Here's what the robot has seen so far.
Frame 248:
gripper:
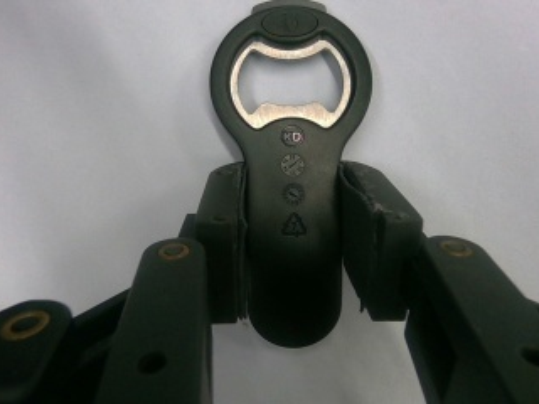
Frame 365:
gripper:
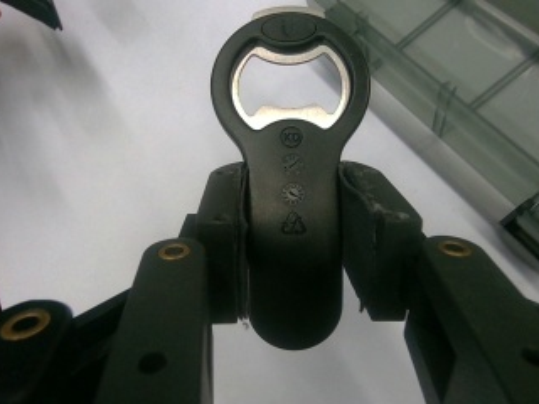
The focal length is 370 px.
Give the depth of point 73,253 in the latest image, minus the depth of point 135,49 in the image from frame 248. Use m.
0.107 m
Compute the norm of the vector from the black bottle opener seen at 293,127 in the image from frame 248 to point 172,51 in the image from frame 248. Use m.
0.052 m
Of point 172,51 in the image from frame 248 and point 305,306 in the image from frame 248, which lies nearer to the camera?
point 305,306 in the image from frame 248
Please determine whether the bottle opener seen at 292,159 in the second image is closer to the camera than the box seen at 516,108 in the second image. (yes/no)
yes
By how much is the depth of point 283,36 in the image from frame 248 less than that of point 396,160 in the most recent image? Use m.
0.080 m
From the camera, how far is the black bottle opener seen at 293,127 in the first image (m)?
0.089 m
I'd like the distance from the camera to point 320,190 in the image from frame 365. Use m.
0.087 m
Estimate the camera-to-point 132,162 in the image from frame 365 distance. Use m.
0.225 m
